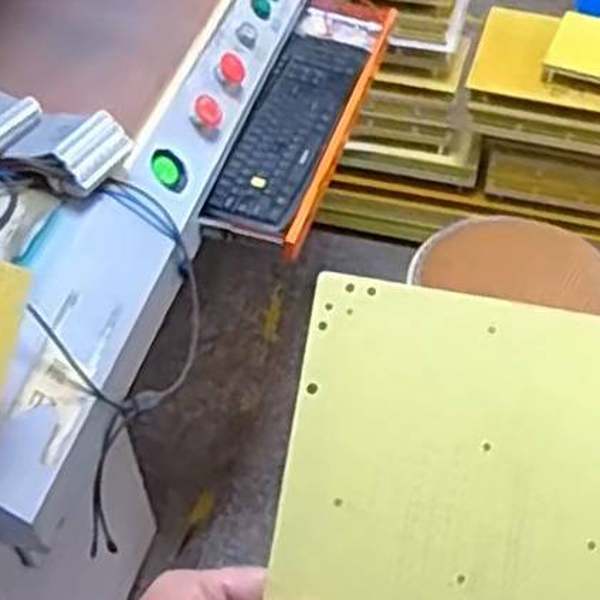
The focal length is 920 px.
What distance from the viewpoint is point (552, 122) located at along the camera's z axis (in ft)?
5.992

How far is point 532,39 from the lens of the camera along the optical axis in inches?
72.50

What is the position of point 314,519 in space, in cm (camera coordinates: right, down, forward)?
(0.7, 11.6, 47.7)

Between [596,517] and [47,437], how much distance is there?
0.571 meters

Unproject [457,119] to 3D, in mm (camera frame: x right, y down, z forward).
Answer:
(335, -381, 1955)

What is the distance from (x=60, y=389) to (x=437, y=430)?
52.1 cm

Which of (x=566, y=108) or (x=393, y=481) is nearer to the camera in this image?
(x=393, y=481)

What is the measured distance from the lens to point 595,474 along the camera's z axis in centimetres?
47.7

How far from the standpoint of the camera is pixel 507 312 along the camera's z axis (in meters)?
0.497

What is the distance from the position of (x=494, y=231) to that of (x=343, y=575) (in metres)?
0.936

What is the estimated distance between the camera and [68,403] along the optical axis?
35.77 inches

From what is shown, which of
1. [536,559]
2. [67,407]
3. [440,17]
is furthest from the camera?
[440,17]

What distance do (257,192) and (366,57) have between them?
35.0 cm

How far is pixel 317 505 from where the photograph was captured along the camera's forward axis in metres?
0.479

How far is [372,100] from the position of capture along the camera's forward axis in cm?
194.6

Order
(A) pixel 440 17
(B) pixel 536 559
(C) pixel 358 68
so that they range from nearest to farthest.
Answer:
(B) pixel 536 559 → (C) pixel 358 68 → (A) pixel 440 17

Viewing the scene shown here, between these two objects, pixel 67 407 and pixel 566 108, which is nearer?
pixel 67 407

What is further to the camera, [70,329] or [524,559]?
[70,329]

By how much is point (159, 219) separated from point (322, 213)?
0.991 meters

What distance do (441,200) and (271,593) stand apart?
1.660 meters

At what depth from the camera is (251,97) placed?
4.286 feet

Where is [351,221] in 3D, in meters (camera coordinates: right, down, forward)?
(0.116, -0.174, 2.066)

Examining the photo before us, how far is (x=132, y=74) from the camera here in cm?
114.9
